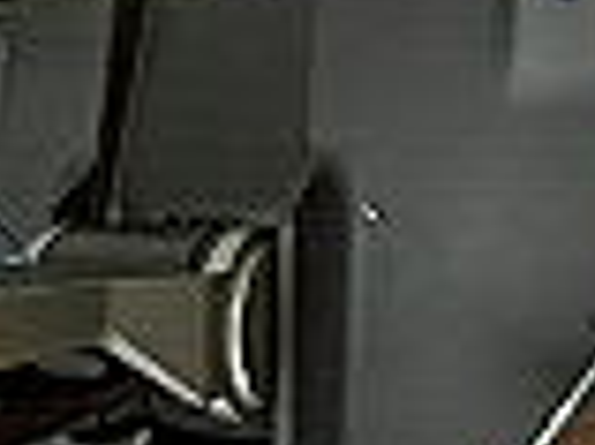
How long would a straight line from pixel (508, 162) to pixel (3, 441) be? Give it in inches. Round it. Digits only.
13

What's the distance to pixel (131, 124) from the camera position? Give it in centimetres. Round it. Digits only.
58

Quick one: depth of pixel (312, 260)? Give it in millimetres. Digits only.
453

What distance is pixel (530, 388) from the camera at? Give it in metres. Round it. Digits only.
0.41

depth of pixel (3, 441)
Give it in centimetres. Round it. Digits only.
28

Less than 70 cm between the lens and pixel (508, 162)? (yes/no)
Yes.

